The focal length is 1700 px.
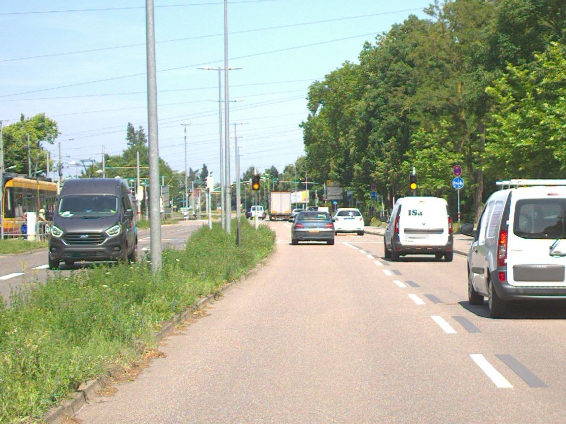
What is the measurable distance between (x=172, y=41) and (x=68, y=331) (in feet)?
39.9

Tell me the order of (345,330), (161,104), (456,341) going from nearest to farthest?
(456,341) → (345,330) → (161,104)

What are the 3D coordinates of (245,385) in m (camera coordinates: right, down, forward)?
(-0.32, 1.45, 14.37)

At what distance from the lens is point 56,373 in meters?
12.6

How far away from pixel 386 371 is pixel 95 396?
3507 millimetres

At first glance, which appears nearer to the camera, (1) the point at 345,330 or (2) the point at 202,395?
(2) the point at 202,395

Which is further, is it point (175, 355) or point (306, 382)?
point (175, 355)

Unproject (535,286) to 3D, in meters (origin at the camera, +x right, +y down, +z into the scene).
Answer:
(3.23, 0.95, 21.65)

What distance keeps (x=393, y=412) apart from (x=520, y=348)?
222 inches

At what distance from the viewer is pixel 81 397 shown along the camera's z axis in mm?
12387

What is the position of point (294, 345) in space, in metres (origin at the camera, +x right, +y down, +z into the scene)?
(0.13, 1.41, 18.13)

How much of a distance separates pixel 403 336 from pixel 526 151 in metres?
40.7

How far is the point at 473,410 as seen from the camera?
41.0 feet

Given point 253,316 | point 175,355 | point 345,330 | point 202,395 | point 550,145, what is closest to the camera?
point 202,395

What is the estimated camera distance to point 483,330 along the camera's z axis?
66.7ft

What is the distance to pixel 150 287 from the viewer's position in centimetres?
2092

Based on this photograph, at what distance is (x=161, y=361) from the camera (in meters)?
16.3

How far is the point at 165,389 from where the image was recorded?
13846 mm

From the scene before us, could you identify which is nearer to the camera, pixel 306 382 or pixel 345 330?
pixel 306 382

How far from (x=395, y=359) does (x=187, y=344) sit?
9.09ft

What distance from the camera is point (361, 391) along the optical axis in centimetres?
1380

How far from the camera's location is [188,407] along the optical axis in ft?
41.6

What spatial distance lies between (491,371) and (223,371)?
2.43 metres
